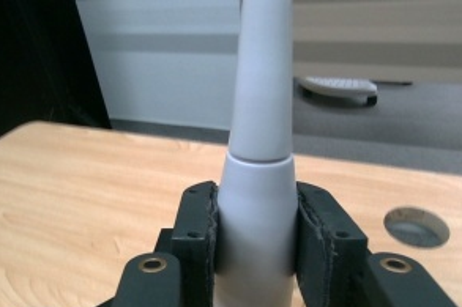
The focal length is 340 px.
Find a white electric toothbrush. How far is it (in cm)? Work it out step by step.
Position in the image: (257, 200)
Edges: (220, 187), (295, 190)
Size in pixels = sqrt((295 - 220)**2 + (190 - 187)**2) = 75 px
True size ~ 2.0 cm
Depth = focal length * true size / size in pixels = 340 * 2.0 / 75 = 9.1 cm
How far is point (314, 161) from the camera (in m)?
0.38
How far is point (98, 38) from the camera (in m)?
1.44
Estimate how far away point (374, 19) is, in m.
1.07
